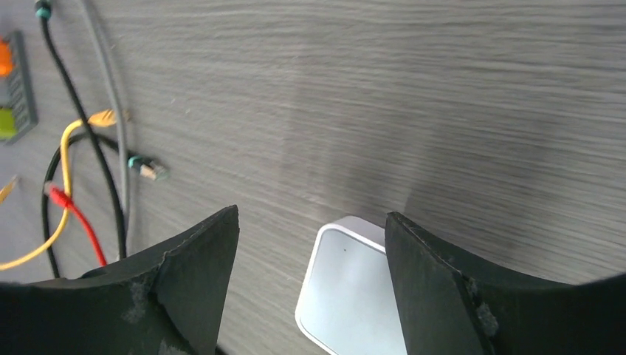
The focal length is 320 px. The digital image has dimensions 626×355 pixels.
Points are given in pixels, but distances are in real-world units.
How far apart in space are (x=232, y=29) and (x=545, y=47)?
183 millimetres

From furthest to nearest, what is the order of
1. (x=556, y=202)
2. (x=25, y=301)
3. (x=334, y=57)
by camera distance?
(x=334, y=57) → (x=556, y=202) → (x=25, y=301)

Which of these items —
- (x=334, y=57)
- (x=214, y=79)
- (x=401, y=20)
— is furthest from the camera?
(x=214, y=79)

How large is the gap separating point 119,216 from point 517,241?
0.309m

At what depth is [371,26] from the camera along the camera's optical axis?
0.545ft

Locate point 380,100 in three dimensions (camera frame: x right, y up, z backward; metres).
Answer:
(0.034, 0.041, -0.167)

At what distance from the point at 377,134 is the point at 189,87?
0.161m

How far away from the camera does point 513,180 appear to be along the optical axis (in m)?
0.138

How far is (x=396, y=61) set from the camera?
0.529 feet

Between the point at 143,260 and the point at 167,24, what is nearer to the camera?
the point at 143,260

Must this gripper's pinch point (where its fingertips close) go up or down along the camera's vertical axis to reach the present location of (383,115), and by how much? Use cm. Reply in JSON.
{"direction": "up", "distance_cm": 5.0}

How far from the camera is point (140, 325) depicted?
2.64 inches

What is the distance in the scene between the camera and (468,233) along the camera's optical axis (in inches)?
5.90

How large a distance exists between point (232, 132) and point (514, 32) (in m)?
0.173

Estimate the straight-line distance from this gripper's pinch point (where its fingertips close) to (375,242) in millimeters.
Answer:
34

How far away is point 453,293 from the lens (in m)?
0.073

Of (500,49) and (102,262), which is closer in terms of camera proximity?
(500,49)

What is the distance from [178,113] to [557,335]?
26.9 centimetres

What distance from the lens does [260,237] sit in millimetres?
221

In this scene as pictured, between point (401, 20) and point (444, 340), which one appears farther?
point (401, 20)

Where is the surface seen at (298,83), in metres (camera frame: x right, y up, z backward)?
(-0.010, 0.057, -0.194)

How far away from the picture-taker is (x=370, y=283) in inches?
5.96

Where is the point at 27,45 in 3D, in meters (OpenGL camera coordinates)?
(-0.377, 0.174, -0.415)

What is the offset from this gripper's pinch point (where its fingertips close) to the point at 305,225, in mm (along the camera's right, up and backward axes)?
(-3, -12, -51)

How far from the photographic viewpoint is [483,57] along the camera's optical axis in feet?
0.461

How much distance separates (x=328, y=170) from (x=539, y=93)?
0.106m

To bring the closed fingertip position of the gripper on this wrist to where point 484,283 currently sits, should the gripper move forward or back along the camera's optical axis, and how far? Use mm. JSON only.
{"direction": "back", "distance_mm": 88}
